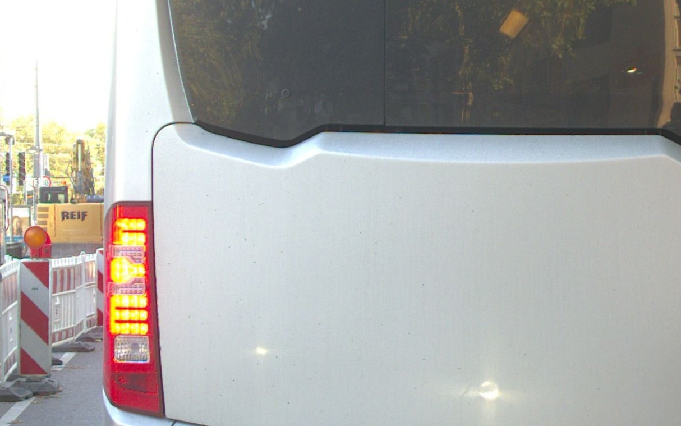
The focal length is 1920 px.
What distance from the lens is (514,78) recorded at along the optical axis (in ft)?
19.9

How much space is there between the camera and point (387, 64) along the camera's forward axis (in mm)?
6086

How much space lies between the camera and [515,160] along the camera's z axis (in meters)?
6.03

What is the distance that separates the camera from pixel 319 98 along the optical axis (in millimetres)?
6060

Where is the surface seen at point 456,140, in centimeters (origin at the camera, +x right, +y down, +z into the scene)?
(37, -23, 607)

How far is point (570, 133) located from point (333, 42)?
0.80m

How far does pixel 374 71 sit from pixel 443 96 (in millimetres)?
232

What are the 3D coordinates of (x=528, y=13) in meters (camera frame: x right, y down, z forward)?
(0.59, -0.63, 6.07)

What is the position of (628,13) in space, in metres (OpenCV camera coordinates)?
(0.91, -0.63, 6.09)

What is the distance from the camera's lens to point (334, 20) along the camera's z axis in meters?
6.10

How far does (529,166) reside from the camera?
6.03m

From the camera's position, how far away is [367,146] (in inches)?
263

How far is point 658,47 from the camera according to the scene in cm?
608

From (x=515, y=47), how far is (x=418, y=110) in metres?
0.37

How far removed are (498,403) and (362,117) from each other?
39.3 inches

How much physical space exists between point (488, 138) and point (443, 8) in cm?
43

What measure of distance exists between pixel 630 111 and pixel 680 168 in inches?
9.5

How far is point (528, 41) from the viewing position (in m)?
6.07
